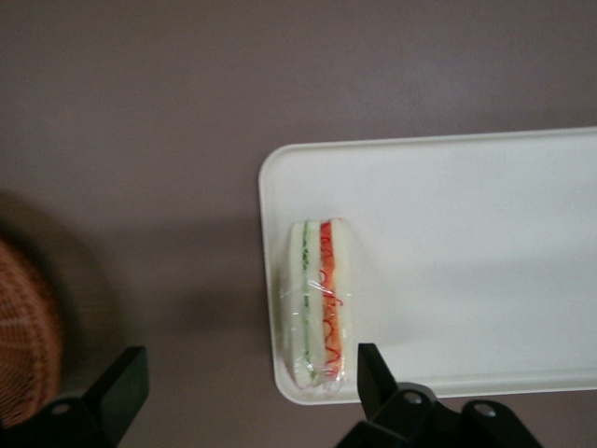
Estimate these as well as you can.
Along the viewing direction, how far away is the spot at 115,402?

0.116 m.

What's the camera depth reading for the spot at 561,232?

0.351 m.

Tell me how far it is between the spot at 182,400 and the spot at 271,343.

0.120 m.

How far do you reckon the spot at 115,402 is from the spot at 352,117?

0.290 m.

Is the spot at 182,400 less than 0.2 m away from where the picture was taken? Yes or no?

No.

